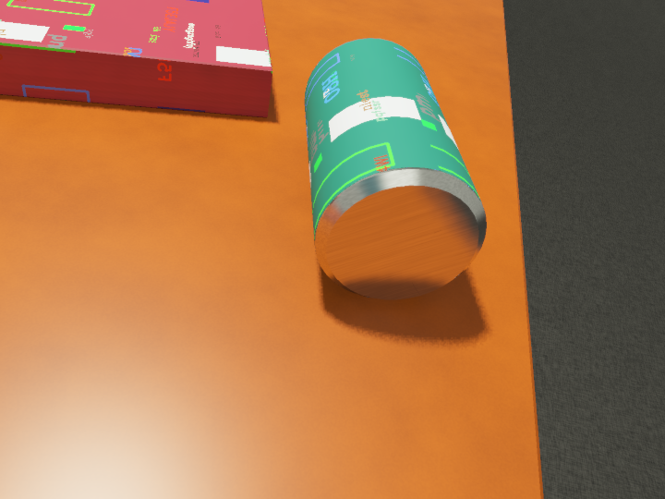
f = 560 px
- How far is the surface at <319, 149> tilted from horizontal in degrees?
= 72
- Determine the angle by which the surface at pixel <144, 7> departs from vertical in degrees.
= 90
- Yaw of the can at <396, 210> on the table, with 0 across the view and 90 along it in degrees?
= 86
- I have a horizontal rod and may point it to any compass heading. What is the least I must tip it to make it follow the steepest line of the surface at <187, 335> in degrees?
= 0
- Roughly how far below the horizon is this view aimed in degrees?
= 41
